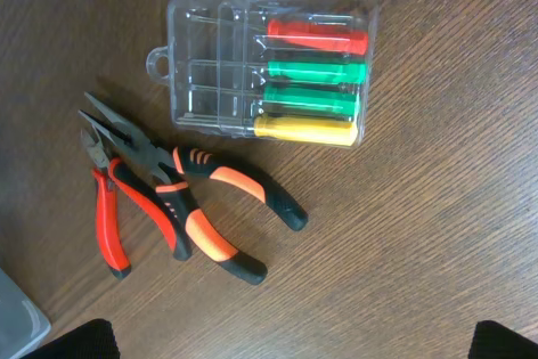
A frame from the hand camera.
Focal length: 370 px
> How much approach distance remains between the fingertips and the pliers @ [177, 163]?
5.7 inches.
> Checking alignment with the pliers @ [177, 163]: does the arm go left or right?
Left.
